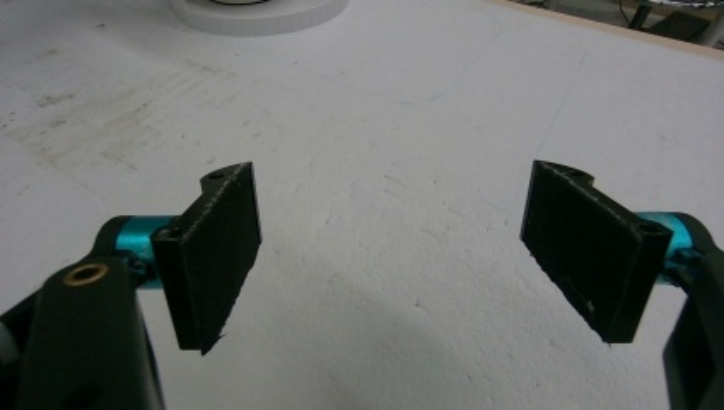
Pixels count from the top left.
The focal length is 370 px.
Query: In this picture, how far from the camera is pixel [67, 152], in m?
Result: 0.210 meters
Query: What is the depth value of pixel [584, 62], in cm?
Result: 28.5 centimeters
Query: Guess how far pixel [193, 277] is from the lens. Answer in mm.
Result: 75 millimeters
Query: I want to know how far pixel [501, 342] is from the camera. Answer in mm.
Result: 141 millimeters
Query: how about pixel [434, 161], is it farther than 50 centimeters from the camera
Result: no
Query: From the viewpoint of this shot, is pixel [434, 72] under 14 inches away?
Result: yes
